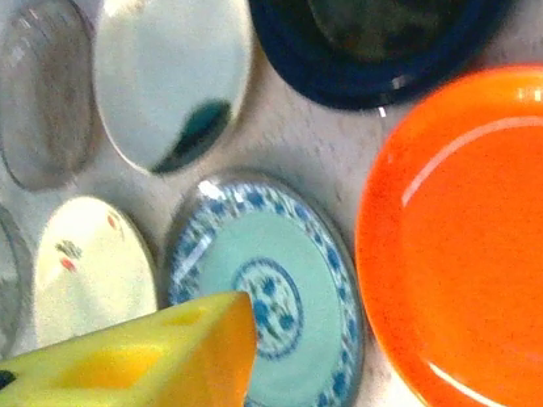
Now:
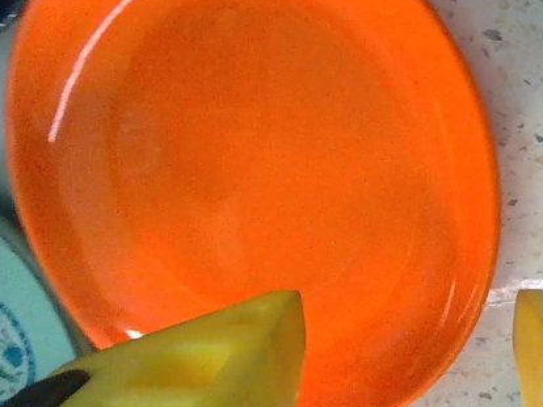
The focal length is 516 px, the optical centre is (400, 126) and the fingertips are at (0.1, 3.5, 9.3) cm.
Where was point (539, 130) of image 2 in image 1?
out of view
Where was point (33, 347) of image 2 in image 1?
[305, 322]
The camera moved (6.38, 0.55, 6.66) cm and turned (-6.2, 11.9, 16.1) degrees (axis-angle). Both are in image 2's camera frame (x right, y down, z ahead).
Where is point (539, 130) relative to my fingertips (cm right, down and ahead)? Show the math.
Same point in image 1: out of view, so can't triangulate
Depth by eye ≈ 12.5 cm
Right of the camera = (x - centre x) · depth / focal length = (539 - 400) · 12.5 / 516 = 3.4 cm
Down from the camera = (y - centre y) · depth / focal length = (130 - 126) · 12.5 / 516 = 0.1 cm
Offset = (right, down, depth) - fingertips = (3.4, 0.1, 12.5) - (0.1, 3.5, 9.3) = (3.3, -3.4, 3.2) cm
Would the fingertips close on that exact spot? no
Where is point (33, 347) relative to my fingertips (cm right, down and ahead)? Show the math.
Same point in image 1: (305, 322)
Lens distortion: small
Without the rotation = (305, 322) rotated by (6.2, -11.9, -16.1) degrees = (248, 303)
Shift in x = 248 - 33 = 215 px
Pixels from centre = 248 - 400 = -152 px
Depth = (focal length · move right - pixels from centre · move ahead) / shift = (516 · 6.38 - (-152) · 6.66) / 215 = (3292.08 - (-1012.32)) / 215 = 4304.4 / 215 = 20.0 cm
Right of the camera ≈ -14.5 cm
Down from the camera ≈ 8.7 cm
Offset = (right, down, depth) - fingertips = (-14.5, 8.7, 20.0) - (0.1, 3.5, 9.3) = (-14.6, 5.2, 10.7) cm
Would the fingertips close on that exact spot? no
